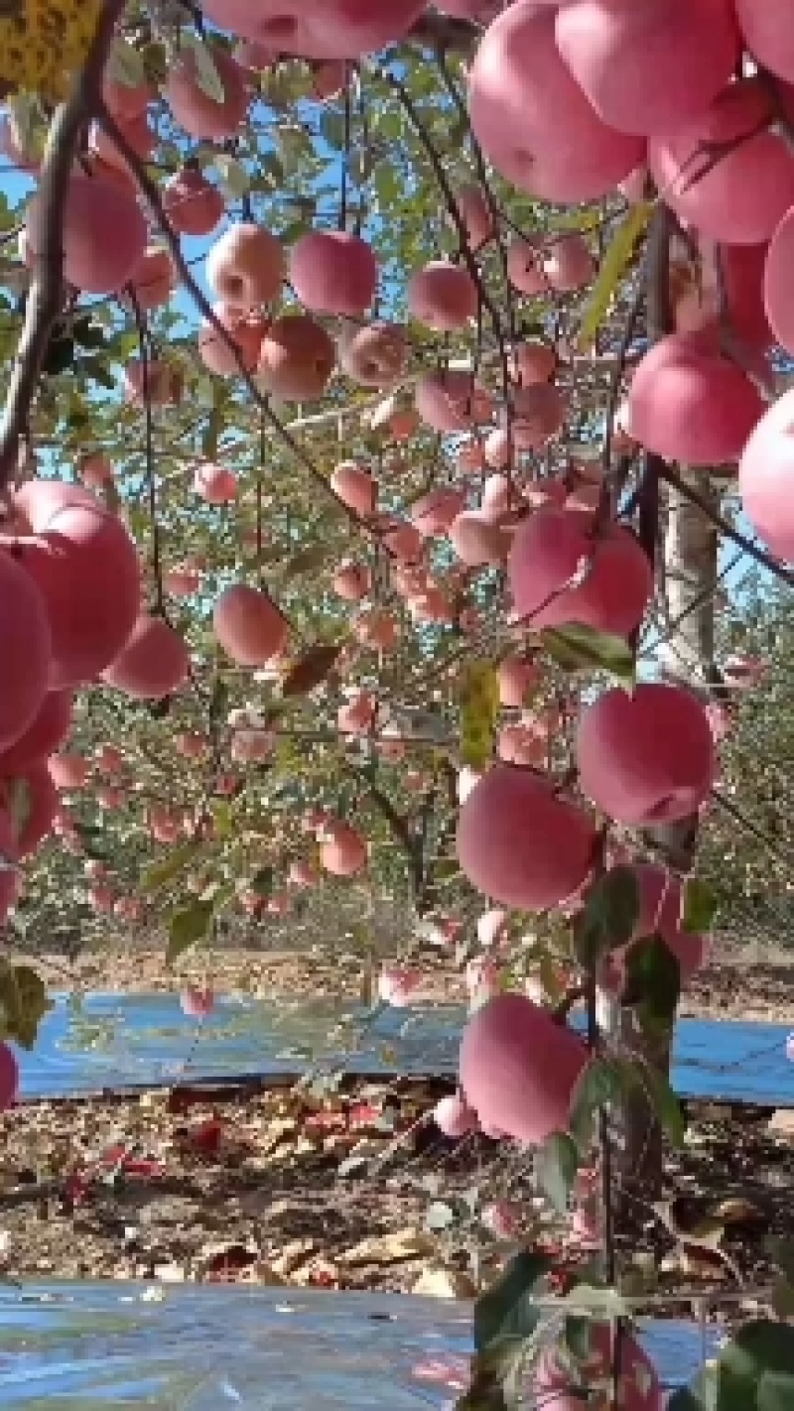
Longest visible extent of the ripe red apple near [77, 576]? No need to be exact.
approx. 9 cm

